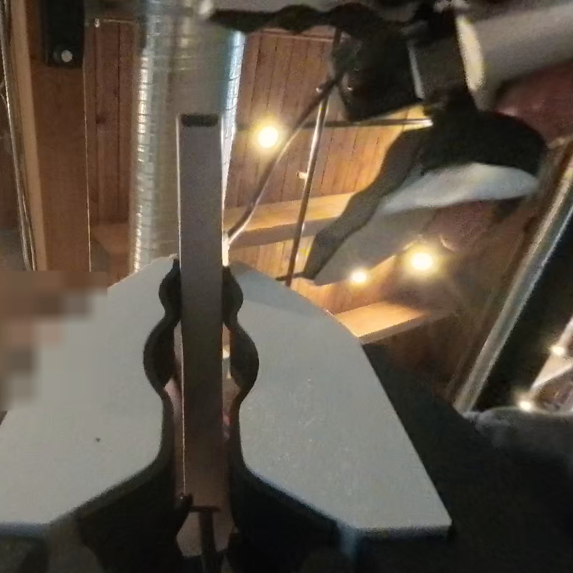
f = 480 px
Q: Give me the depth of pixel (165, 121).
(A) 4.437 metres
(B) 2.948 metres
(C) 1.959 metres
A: (C)
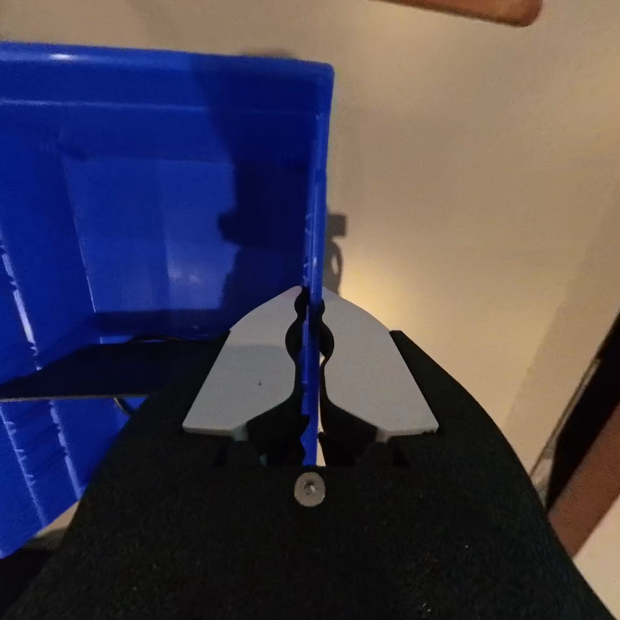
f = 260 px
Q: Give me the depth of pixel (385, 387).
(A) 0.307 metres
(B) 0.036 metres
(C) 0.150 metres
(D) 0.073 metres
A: (D)
